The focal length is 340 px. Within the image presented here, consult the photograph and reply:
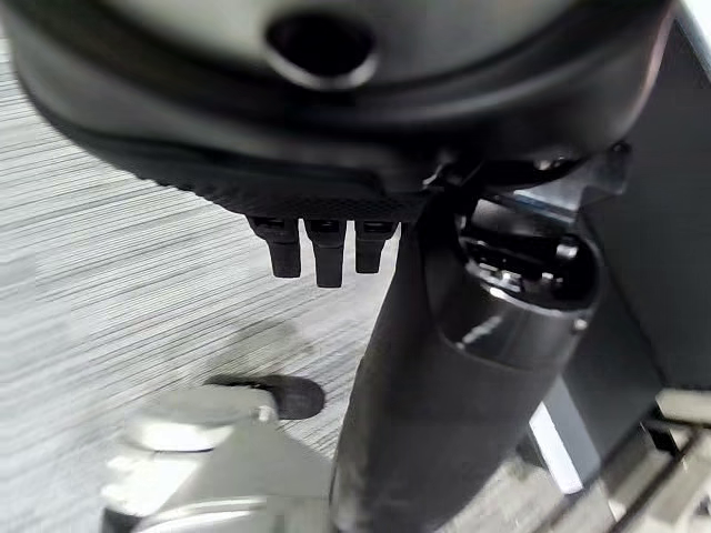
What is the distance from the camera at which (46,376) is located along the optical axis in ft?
1.610

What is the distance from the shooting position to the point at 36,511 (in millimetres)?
466

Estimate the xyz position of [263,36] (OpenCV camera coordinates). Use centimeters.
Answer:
(-1.4, -3.1, 4.3)

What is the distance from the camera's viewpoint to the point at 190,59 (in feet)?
0.148

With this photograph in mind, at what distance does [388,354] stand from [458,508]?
44mm

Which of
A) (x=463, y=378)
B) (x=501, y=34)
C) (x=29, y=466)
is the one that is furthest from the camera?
(x=29, y=466)

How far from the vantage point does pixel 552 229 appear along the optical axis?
0.217ft

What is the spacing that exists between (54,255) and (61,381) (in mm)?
190

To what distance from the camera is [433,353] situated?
0.064 metres

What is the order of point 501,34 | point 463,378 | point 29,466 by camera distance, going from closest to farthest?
point 501,34 < point 463,378 < point 29,466

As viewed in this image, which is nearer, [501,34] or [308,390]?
[501,34]

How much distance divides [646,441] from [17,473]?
1165 millimetres

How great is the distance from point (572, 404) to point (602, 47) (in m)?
0.686

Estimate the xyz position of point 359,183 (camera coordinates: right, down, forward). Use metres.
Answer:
(-0.002, -0.019, 0.066)

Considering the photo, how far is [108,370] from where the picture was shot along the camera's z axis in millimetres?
517

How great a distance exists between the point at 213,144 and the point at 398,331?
48 mm

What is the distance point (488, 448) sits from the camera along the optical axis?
0.069m

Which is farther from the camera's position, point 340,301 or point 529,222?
point 340,301

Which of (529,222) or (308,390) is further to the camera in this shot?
(308,390)

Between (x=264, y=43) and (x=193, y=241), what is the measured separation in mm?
617

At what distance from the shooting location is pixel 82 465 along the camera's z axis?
49.1 cm

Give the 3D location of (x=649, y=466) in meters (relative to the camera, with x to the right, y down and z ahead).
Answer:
(0.623, 0.420, 0.756)

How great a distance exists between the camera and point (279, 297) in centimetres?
61.6
